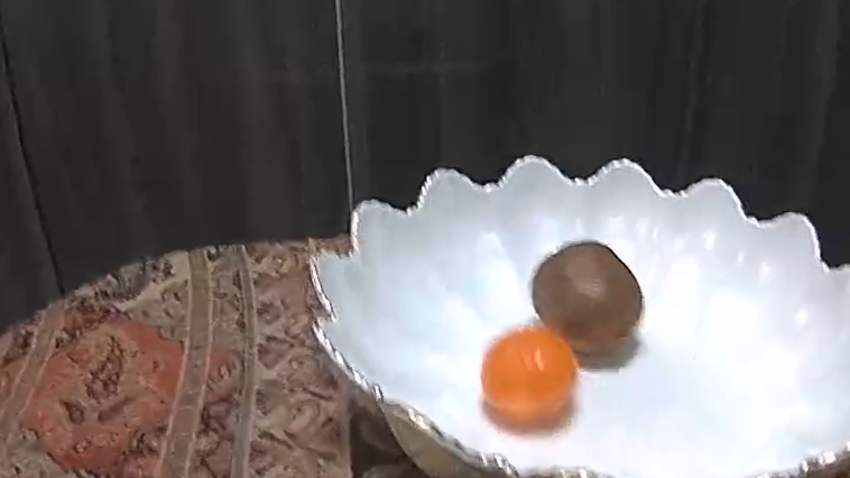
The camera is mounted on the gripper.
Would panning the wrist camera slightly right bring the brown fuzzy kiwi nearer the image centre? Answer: yes
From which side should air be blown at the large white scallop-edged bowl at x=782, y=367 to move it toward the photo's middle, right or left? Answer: right
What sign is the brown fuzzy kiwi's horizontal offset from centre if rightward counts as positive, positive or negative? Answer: positive
